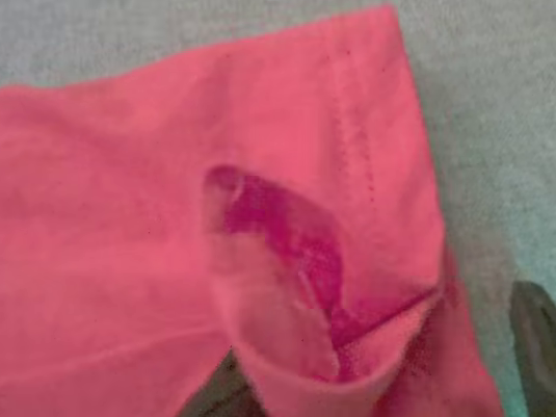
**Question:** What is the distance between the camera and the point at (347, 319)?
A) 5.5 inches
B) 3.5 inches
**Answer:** B) 3.5 inches

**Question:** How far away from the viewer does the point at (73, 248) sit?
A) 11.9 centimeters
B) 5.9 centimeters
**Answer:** A) 11.9 centimeters

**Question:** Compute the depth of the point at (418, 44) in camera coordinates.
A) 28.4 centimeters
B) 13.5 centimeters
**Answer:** B) 13.5 centimeters

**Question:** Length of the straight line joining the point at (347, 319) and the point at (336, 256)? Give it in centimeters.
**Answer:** 1.1 centimeters.

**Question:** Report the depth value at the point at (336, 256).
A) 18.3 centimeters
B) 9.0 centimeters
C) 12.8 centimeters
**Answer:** B) 9.0 centimeters

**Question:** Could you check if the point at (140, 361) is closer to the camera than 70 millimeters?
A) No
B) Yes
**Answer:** A) No

